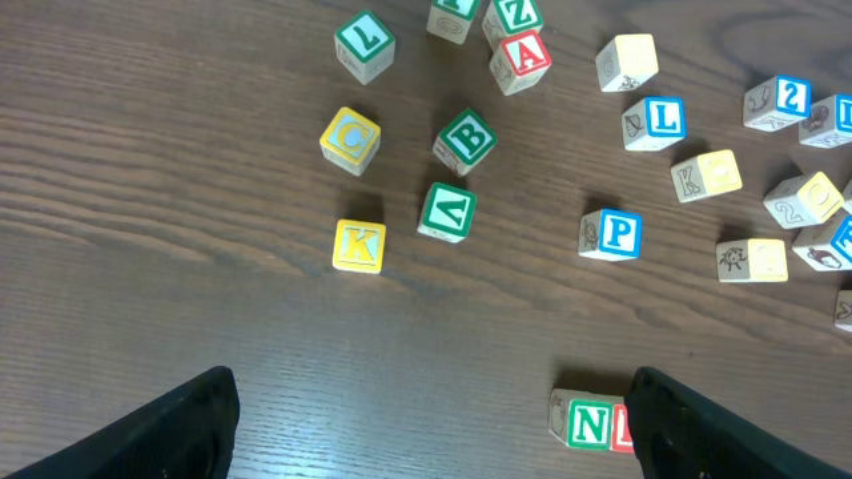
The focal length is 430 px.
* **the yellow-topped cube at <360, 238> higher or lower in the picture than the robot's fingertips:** higher
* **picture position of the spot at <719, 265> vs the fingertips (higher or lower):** higher
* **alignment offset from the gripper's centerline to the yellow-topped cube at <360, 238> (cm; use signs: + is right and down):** (-4.2, 4.6)
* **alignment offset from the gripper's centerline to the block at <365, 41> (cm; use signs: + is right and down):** (-4.2, -6.4)
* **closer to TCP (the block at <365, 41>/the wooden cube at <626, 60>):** block
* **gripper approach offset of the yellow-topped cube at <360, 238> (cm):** 17.1
